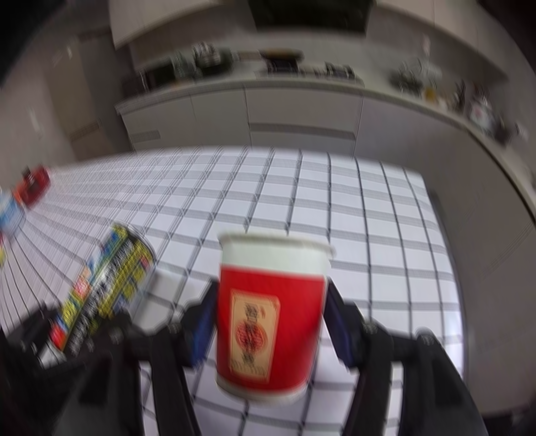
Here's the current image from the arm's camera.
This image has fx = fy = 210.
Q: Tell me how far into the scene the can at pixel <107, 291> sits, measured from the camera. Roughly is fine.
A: Approximately 11 cm
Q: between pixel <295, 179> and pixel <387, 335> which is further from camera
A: Pixel <295, 179>
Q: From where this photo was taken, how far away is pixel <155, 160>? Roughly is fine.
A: Approximately 33 cm
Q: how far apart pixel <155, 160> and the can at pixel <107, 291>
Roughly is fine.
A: Approximately 30 cm
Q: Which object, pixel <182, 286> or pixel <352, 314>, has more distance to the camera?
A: Pixel <182, 286>
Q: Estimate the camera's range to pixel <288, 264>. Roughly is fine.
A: Approximately 8 cm
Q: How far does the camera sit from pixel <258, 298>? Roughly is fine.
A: Approximately 8 cm
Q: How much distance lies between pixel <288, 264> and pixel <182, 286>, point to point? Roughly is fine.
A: Approximately 14 cm
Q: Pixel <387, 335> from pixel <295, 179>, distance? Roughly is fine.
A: Approximately 23 cm
